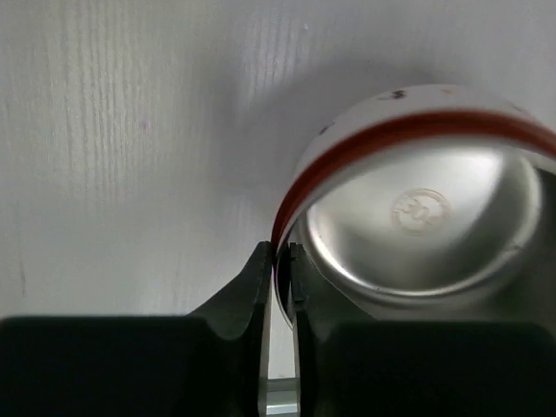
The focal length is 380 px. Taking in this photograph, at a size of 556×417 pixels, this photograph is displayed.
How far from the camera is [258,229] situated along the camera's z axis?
0.594ft

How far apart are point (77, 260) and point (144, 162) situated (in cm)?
5.7

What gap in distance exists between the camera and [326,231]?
0.163 m

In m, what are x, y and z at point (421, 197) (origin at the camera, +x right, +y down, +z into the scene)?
(0.061, -0.005, 0.157)

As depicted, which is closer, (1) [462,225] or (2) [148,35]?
(2) [148,35]

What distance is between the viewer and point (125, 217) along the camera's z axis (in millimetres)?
165

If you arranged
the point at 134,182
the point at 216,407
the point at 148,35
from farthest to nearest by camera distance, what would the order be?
the point at 134,182, the point at 148,35, the point at 216,407

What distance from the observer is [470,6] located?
0.498 feet

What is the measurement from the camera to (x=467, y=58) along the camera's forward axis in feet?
0.530

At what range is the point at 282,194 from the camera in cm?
17.5

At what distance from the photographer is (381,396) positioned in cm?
4.1

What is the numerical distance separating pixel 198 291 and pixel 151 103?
9.5 cm

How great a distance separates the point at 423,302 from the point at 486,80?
10.6 centimetres

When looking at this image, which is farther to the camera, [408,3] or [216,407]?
[408,3]

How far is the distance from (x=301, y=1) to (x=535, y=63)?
116 millimetres

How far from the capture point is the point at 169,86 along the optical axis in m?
0.144

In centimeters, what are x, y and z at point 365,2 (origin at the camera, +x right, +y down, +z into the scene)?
(3.4, -8.0, 14.4)

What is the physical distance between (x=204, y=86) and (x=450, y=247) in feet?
0.413

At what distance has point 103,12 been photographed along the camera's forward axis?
0.129 meters

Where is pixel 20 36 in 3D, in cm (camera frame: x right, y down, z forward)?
(-8.7, -5.8, 12.8)

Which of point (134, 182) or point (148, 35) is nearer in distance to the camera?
point (148, 35)

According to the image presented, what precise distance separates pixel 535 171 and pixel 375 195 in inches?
2.36

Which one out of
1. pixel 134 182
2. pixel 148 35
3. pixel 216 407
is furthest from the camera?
pixel 134 182
